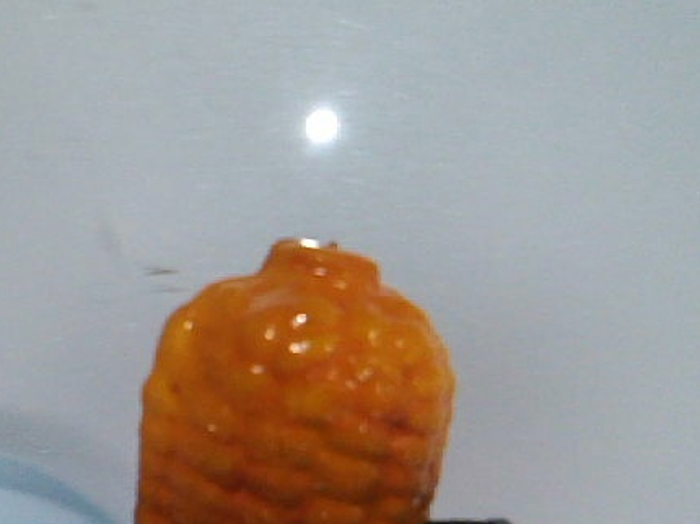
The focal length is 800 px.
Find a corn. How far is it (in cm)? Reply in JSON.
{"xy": [301, 383], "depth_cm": 9.1}
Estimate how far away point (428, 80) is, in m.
0.264
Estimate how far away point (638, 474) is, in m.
0.234
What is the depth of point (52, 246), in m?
0.273
